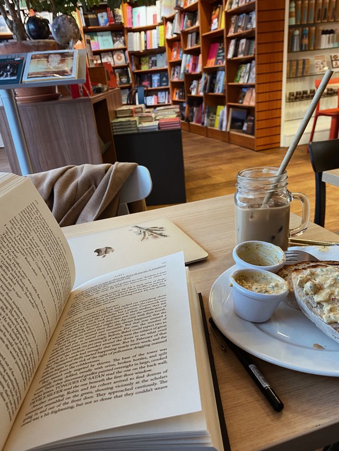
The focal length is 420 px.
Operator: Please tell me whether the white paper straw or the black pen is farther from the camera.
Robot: the white paper straw
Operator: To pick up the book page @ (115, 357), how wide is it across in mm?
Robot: roughly 129 millimeters
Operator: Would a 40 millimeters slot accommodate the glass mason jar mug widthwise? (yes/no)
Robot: no
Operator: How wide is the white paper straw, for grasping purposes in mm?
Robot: roughly 7 millimeters
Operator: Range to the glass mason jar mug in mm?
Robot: roughly 518 millimeters
